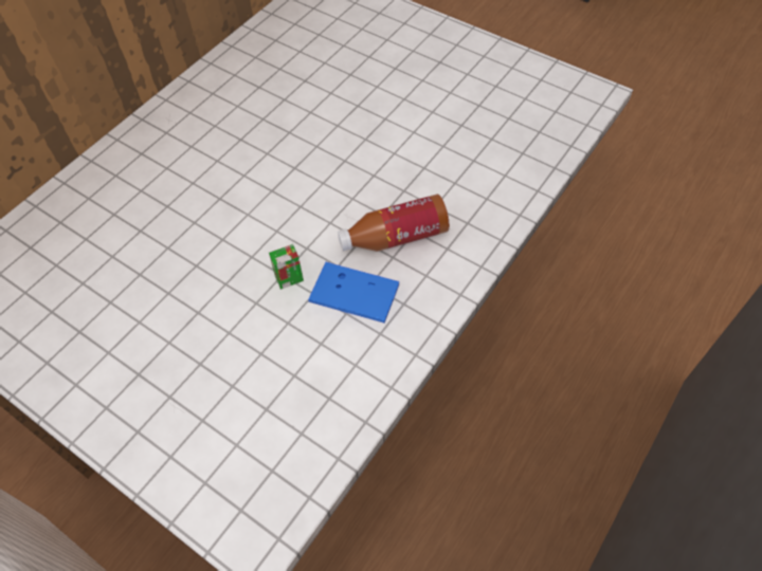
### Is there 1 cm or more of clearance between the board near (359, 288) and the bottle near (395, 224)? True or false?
true

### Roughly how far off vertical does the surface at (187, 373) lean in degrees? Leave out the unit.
90

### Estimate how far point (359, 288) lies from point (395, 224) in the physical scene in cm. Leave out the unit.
10

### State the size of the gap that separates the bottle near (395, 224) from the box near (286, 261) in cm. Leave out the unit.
7

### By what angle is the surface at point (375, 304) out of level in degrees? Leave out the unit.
0

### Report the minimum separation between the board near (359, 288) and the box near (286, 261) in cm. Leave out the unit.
2

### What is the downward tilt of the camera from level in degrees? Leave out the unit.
57

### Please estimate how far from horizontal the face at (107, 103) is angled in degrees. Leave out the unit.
90

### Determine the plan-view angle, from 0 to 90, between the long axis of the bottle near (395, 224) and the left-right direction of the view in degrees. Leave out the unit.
18

